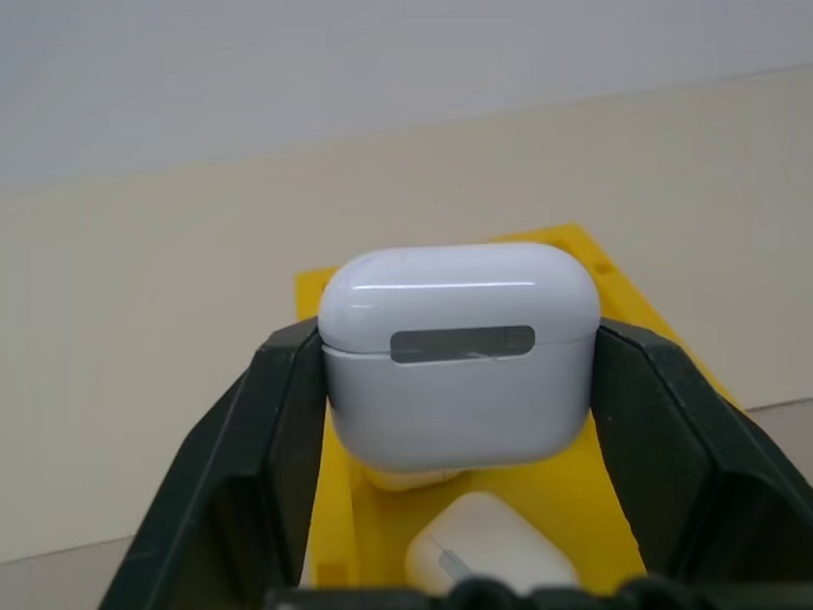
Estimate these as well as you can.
the glossy white case real width: 4.7 cm
the glossy white case depth value: 8.5 cm
